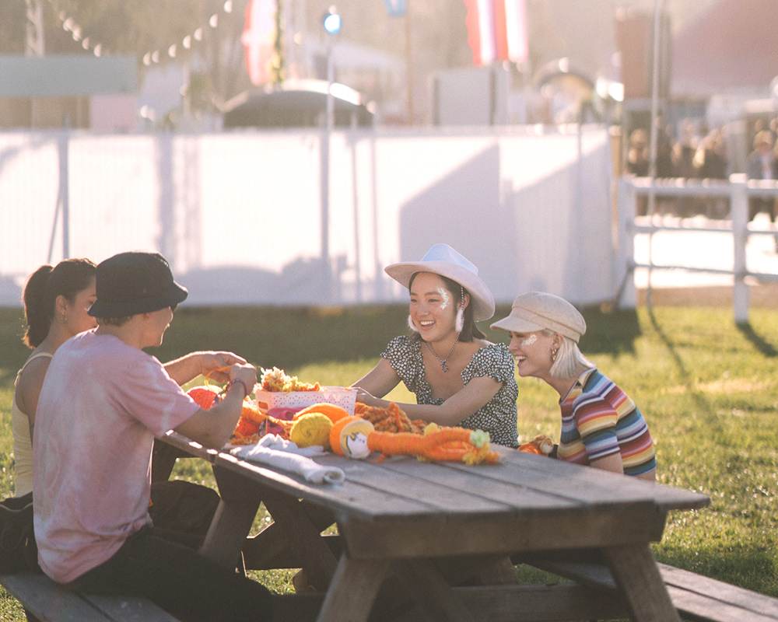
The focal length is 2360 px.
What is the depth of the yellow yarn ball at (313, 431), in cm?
770.3
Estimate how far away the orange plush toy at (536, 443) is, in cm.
890.6
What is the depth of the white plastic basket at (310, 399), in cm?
860.9
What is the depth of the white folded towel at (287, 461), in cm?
730.1
